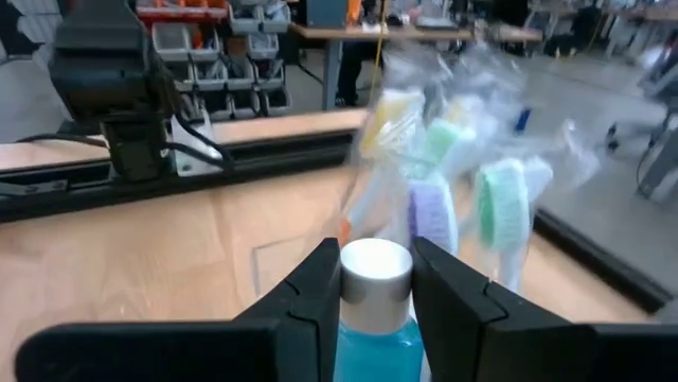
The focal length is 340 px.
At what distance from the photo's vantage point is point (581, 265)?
31.5cm

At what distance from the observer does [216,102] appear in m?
1.888

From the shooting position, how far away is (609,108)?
11.279 ft

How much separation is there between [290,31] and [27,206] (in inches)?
69.86

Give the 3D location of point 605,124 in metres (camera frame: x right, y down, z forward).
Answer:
(2.449, -0.628, 3.126)

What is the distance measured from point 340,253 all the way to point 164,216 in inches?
11.54

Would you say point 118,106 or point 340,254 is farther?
point 118,106

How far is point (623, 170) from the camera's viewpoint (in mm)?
2452

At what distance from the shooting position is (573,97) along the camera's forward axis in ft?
12.151

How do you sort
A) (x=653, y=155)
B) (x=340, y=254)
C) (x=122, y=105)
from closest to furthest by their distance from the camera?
(x=340, y=254) < (x=122, y=105) < (x=653, y=155)

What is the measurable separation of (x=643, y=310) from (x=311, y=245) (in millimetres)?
279

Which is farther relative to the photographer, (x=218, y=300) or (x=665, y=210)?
(x=665, y=210)

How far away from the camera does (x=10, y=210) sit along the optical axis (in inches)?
12.09

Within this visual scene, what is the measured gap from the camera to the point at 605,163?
251.8 centimetres

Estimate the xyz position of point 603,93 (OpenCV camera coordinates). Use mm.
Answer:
(2973, -1117, 3824)

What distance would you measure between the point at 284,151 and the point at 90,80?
20.7cm

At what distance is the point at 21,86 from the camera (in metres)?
2.634

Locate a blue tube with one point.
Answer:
(376,340)
